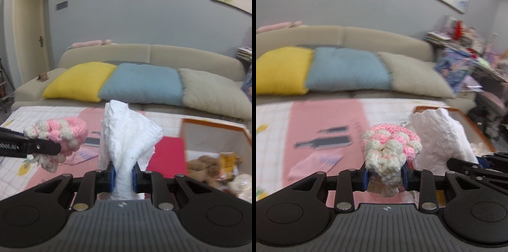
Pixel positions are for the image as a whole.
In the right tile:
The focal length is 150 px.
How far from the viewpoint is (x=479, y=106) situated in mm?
1024

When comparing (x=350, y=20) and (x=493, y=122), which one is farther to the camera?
(x=493, y=122)

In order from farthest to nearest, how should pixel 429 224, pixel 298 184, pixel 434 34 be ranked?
pixel 434 34
pixel 298 184
pixel 429 224

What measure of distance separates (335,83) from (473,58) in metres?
1.30

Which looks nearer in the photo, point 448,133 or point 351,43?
point 448,133

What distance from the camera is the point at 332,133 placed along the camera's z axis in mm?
446

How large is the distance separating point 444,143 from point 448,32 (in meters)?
1.85

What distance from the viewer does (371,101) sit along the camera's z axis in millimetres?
627

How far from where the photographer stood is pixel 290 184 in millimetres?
284

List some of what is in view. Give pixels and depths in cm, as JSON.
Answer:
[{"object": "pink-and-white crocheted hat", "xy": [390, 147], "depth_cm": 13.0}, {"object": "pink cloth", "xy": [316, 163], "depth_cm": 35.2}]

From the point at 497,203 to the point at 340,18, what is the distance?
1536 millimetres

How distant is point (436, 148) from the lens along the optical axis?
19.0 centimetres

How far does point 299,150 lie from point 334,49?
2.154 feet

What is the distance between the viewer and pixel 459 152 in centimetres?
16.9

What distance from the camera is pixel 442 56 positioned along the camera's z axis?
1011 millimetres

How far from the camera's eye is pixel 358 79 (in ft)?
2.08

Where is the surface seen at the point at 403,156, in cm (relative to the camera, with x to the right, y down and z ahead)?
(1.9, 2.7, 12.7)

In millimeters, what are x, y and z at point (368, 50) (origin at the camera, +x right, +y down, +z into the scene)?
(-130, -678, 1164)
